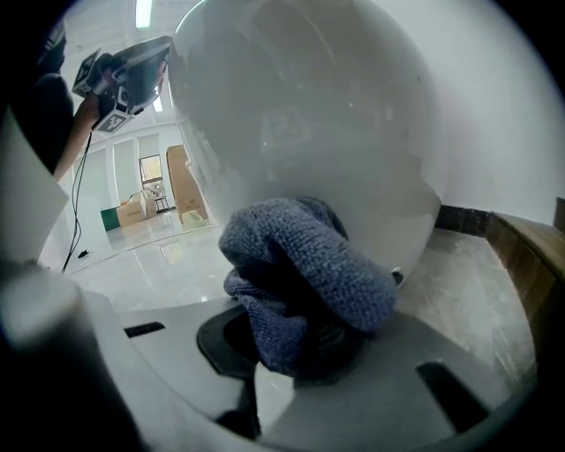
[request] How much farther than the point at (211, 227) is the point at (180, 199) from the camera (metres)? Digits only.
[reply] 0.122
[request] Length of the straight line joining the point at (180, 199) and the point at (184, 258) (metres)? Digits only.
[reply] 0.649
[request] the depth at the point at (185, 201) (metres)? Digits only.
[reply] 0.814
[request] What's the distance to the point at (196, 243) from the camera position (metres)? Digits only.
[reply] 0.488
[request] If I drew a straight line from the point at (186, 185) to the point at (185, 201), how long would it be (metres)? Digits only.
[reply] 0.115
